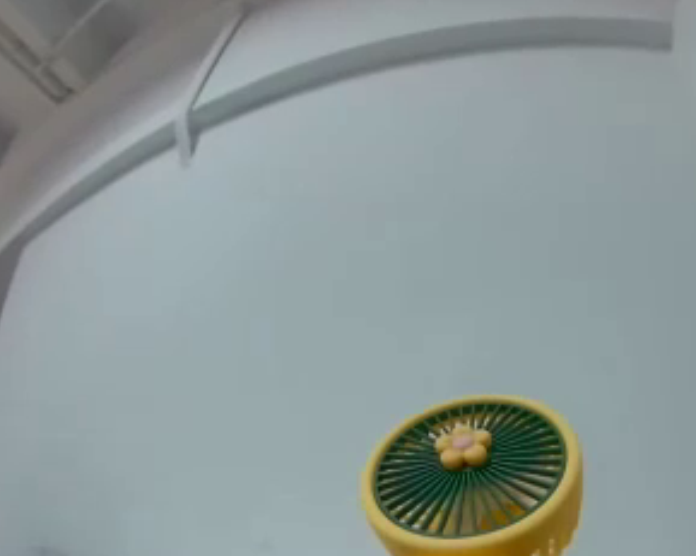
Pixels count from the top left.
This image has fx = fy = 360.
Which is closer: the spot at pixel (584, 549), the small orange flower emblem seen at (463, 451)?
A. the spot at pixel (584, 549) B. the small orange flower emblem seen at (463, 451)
B. the small orange flower emblem seen at (463, 451)

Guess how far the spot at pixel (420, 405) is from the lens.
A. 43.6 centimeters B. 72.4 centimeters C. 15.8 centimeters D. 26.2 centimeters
A. 43.6 centimeters

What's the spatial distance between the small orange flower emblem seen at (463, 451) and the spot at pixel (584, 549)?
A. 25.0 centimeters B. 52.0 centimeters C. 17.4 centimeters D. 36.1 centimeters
D. 36.1 centimeters

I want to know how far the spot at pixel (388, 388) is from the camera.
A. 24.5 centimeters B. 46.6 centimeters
B. 46.6 centimeters

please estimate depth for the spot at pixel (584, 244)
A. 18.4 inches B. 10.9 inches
A. 18.4 inches

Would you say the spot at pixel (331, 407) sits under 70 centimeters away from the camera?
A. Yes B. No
A. Yes

